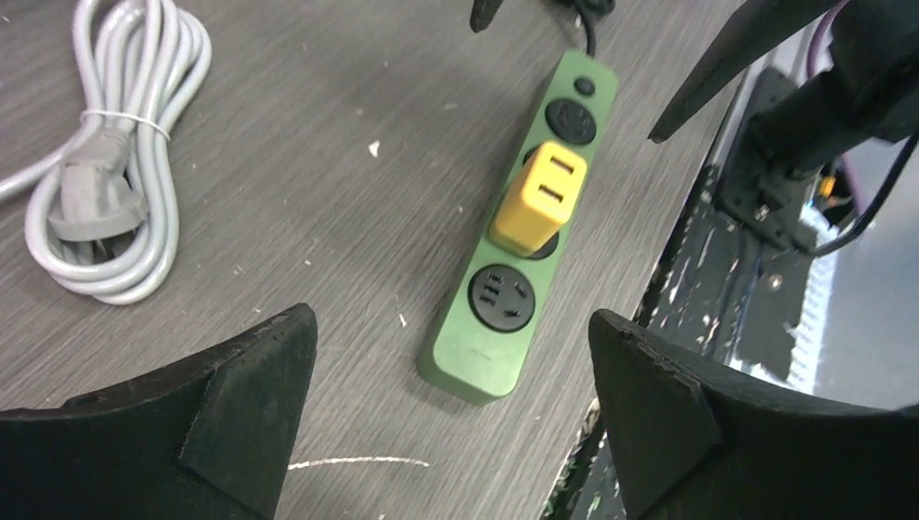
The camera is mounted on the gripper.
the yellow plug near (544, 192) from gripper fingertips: 93 millimeters
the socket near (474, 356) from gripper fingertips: 78 millimeters
